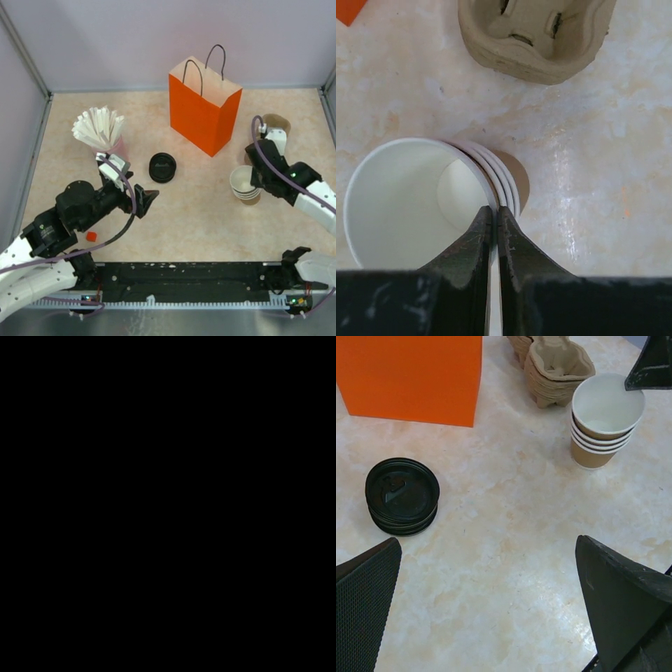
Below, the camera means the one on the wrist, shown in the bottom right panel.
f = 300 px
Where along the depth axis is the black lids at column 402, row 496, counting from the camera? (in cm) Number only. 38.7
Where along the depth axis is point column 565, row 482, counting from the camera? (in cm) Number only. 49.4
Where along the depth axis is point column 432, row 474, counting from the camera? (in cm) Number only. 40.3
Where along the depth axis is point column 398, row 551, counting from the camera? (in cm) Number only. 14.1
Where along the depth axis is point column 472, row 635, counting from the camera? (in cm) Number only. 36.9
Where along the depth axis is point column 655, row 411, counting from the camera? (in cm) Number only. 60.5
